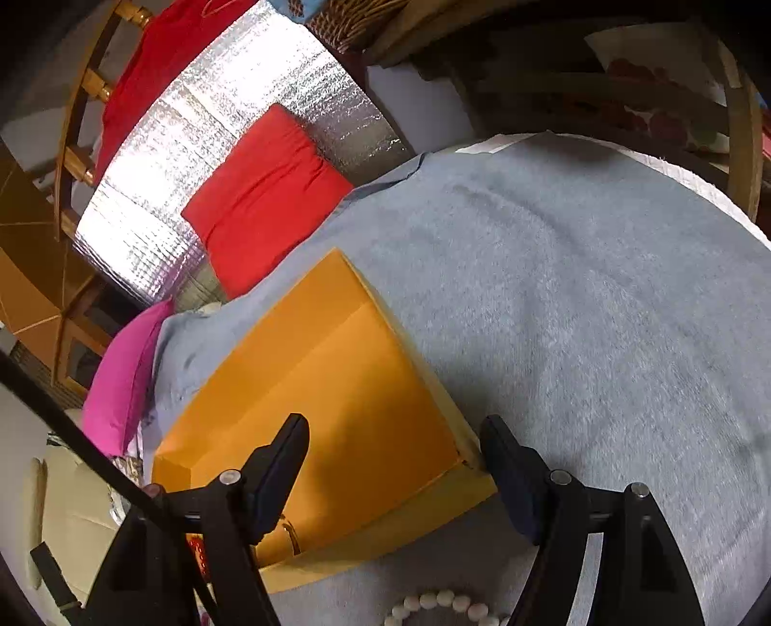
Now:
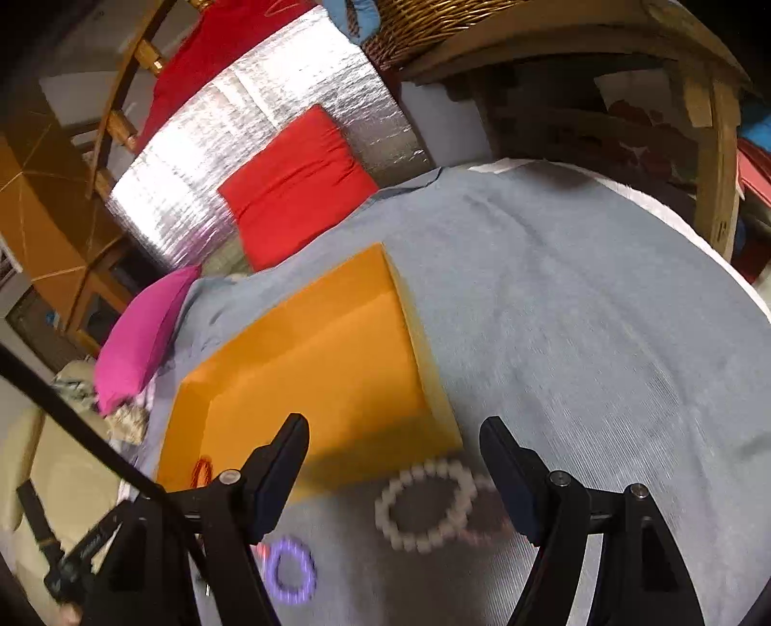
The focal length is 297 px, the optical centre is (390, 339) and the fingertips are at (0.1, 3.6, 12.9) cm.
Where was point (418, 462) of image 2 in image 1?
[427, 596]
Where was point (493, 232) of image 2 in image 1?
[498, 229]
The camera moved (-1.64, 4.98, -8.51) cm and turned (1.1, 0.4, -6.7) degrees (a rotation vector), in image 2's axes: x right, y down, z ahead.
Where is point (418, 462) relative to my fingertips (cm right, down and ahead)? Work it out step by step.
Same point in image 1: (427, 596)
Lens distortion: too large to triangulate
Depth ≈ 18.9 cm
Right of the camera ≈ 1.9 cm
Down from the camera ≈ 8.3 cm
Offset = (right, down, depth) - fingertips = (1.9, 8.3, 18.9) - (0.1, 3.6, 12.9) = (1.8, 4.7, 6.0) cm
Between the fingers? no
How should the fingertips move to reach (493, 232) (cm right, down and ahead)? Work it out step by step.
Same point in image 1: (498, 229)
Lens distortion: too large to triangulate
Depth ≈ 30.0 cm
Right of the camera ≈ 11.4 cm
Down from the camera ≈ -11.9 cm
Offset = (right, down, depth) - fingertips = (11.4, -11.9, 30.0) - (0.1, 3.6, 12.9) = (11.3, -15.5, 17.1) cm
Between the fingers? no
